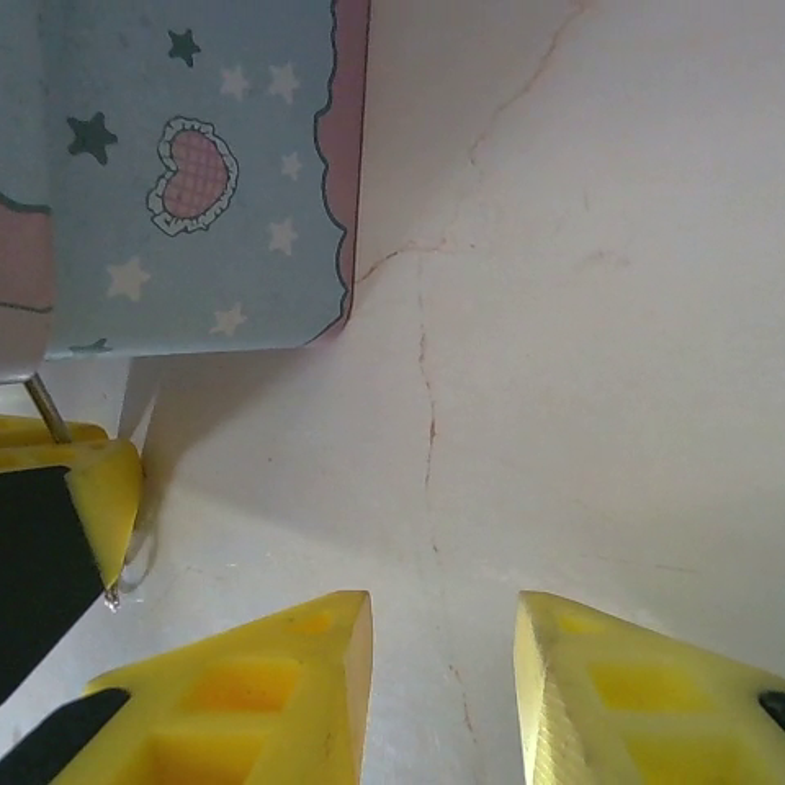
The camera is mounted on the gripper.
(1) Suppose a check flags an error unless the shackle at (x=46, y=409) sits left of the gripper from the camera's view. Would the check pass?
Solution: Yes
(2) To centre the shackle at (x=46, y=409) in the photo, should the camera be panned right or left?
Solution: Left
